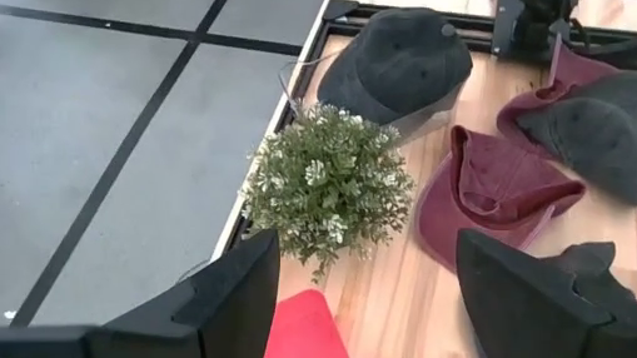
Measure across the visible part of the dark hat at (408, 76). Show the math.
Actual size ≈ 17.8 cm
Edge pixels: (353, 38), (448, 105)
Size in pixels = √((448 − 353)² + (105 − 38)²) = 116 px
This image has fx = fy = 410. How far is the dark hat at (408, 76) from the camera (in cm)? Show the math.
Distance = focal length × actual size ÷ size in pixels = 410 × 17.8 ÷ 116 = 62.9 cm
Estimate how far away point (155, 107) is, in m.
1.889
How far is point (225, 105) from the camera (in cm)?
185.5
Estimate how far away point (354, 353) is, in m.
0.508
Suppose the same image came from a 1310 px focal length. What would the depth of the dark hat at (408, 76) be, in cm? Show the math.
Distance = focal length × actual size ÷ size in pixels = 1310 × 17.8 ÷ 116 = 201.0 cm
